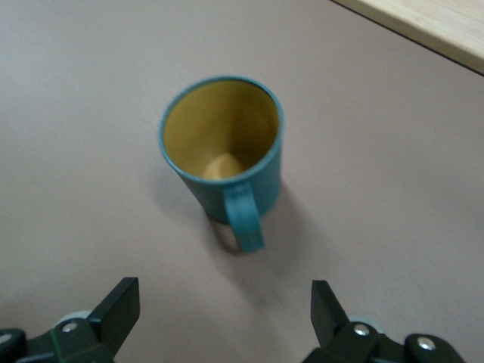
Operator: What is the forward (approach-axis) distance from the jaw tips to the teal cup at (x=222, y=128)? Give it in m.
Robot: 0.094 m
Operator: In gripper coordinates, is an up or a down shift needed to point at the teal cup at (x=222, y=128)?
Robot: up
